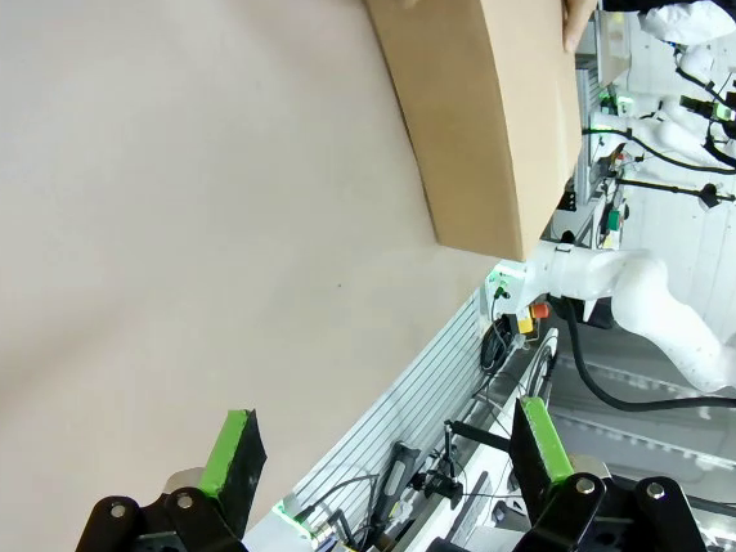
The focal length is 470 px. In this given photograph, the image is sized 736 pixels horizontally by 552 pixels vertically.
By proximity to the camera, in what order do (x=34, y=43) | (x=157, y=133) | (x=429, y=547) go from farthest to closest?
1. (x=429, y=547)
2. (x=157, y=133)
3. (x=34, y=43)

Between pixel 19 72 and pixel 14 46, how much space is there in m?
0.01

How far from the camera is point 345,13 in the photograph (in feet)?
1.07

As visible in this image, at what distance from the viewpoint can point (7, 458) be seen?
18.9 centimetres

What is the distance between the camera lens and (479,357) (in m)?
1.13

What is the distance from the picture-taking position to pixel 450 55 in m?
0.34

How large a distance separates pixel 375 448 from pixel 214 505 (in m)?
0.75

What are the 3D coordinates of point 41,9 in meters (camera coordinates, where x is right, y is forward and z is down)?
(-0.159, 0.161, -0.131)

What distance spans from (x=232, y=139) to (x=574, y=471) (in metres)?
0.26

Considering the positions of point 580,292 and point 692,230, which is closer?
point 580,292

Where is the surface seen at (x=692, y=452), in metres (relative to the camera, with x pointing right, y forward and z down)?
(2.104, 2.347, 1.132)

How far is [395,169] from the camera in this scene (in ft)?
1.38

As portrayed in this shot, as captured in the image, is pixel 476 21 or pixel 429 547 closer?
pixel 476 21

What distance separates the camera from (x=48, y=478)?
0.21 metres

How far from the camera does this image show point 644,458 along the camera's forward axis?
8.182 ft

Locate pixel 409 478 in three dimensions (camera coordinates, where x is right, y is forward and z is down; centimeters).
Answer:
(8.4, 85.9, 39.6)

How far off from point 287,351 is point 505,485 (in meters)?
1.19

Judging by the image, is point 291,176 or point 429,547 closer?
point 291,176

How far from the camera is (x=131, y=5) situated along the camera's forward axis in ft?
0.66

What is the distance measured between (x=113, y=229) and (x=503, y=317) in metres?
1.05

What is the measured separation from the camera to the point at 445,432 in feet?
3.29

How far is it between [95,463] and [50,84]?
219 mm

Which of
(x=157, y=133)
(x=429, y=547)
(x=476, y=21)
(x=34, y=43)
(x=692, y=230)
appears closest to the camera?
(x=34, y=43)
